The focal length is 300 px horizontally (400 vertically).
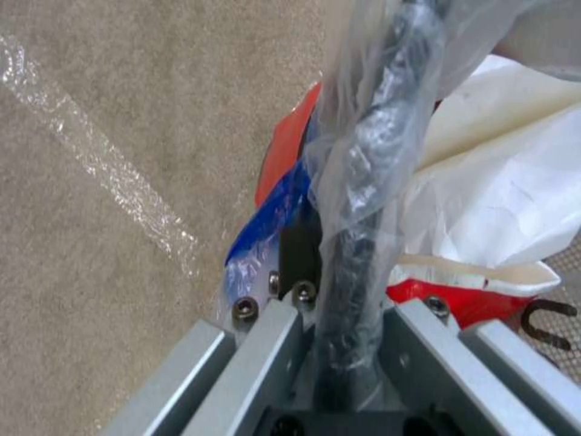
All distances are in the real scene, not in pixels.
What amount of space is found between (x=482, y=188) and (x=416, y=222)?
3.9 centimetres

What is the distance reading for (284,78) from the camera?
0.526m

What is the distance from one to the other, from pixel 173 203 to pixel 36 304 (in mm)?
188

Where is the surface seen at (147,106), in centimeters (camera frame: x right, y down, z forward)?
(-21.1, -12.2, 43.6)

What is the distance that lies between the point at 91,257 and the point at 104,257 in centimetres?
1.6

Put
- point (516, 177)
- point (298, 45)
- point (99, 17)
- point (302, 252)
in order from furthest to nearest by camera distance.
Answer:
1. point (298, 45)
2. point (99, 17)
3. point (516, 177)
4. point (302, 252)

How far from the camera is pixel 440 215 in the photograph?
0.575 feet

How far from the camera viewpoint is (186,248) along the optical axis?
437 mm

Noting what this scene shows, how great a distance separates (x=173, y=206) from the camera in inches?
17.17

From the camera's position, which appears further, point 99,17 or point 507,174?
point 99,17

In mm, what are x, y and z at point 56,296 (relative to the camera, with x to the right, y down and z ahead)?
(-299, 78, 374)

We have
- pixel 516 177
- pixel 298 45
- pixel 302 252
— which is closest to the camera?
pixel 302 252

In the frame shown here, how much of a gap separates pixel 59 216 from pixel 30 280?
0.217 feet

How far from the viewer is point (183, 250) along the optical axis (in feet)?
1.428

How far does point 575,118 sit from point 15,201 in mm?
544

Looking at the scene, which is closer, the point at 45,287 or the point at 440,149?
the point at 440,149

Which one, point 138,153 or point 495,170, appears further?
point 138,153

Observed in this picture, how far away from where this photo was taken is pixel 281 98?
52.0cm

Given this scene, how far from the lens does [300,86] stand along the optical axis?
1.759ft

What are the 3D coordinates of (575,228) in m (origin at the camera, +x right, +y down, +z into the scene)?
(0.154, 0.005, 0.158)

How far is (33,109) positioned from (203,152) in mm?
219

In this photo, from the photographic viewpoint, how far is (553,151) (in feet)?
0.535

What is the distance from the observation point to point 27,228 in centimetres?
36.9
